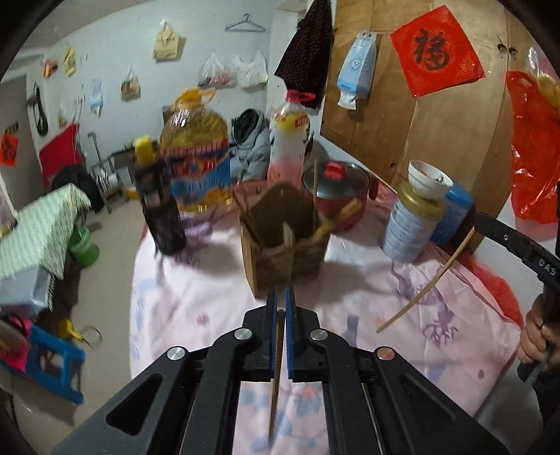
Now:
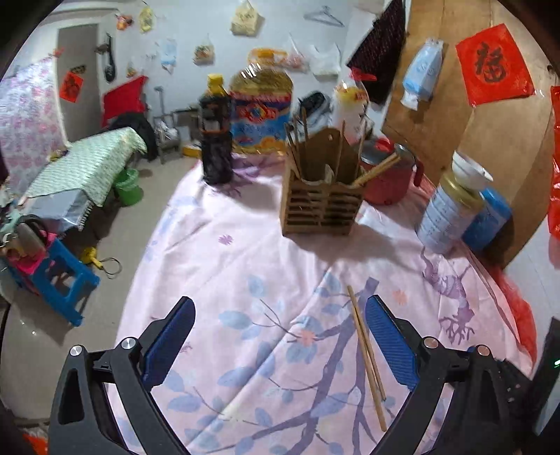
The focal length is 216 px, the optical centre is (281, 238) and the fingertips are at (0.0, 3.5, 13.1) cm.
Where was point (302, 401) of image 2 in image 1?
[324, 443]
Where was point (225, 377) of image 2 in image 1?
[254, 446]
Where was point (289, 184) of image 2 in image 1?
[251, 256]
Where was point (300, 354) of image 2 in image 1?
[308, 407]
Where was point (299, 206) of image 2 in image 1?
[264, 272]
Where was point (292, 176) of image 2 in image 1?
[253, 250]
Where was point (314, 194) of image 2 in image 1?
[278, 259]
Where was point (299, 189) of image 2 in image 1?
[263, 260]
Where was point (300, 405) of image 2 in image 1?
[324, 446]
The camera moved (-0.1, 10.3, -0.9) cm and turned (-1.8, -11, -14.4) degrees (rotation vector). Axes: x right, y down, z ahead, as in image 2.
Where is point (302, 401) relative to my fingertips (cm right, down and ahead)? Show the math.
Match in image 1: (324, 443)
Lens distortion: too large to triangulate
Estimated depth ≈ 22.1 cm
Right of the camera ≈ 2.7 cm
Down from the camera ≈ 21.3 cm
Offset = (right, down, depth) − fingertips = (2.7, 21.3, 22.1) − (0.0, 3.5, 13.1) = (2.7, 17.8, 9.0) cm
Between the fingers? no
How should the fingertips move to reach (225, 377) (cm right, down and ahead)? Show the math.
Match in image 1: (254, 446)
Lens distortion: too large to triangulate
Estimated depth ≈ 23.3 cm
Right of the camera ≈ -7.3 cm
Down from the camera ≈ 18.3 cm
Offset = (right, down, depth) − fingertips = (-7.3, 18.3, 23.3) − (0.0, 3.5, 13.1) = (-7.3, 14.8, 10.2) cm
Between the fingers? no
